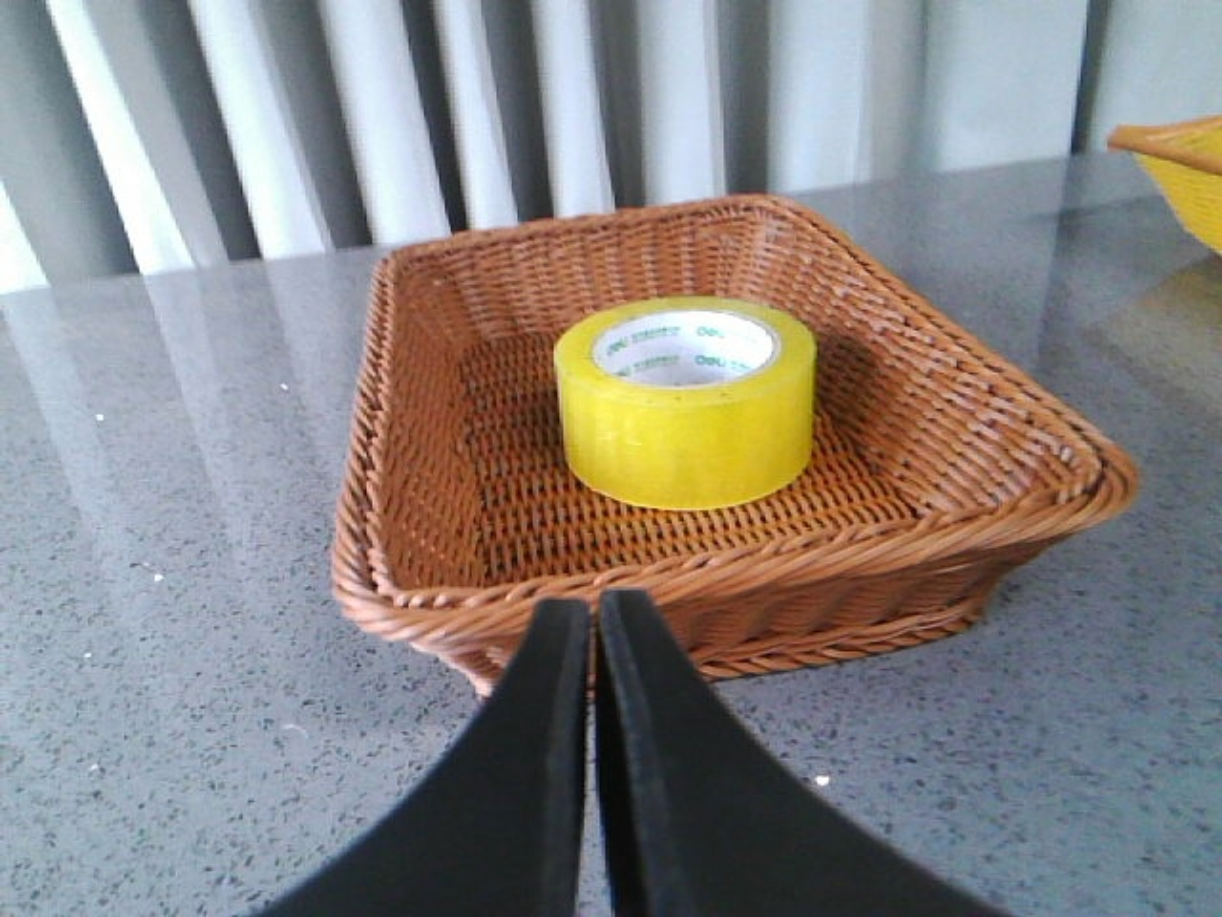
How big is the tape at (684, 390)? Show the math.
Actual size ~ 10.3 cm
Opposite edges: (560, 403), (812, 403)
Size in pixels = 812 - 560 = 252 px
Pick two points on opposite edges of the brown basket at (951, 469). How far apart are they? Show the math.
Actual size ~ 24.0 cm
Opposite edges: (345, 485), (1050, 396)
Size in pixels = sqrt((1050 - 345)**2 + (485 - 396)**2) = 711 px
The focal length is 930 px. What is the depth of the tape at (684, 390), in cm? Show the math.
Distance = focal length * actual size / size in pixels = 930 * 10.3 / 252 = 38.0 cm
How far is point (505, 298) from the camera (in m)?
0.54
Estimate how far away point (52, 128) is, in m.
0.69
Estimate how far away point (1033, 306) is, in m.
0.55
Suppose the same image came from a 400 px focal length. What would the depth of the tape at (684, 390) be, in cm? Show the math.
Distance = focal length * actual size / size in pixels = 400 * 10.3 / 252 = 16.3 cm
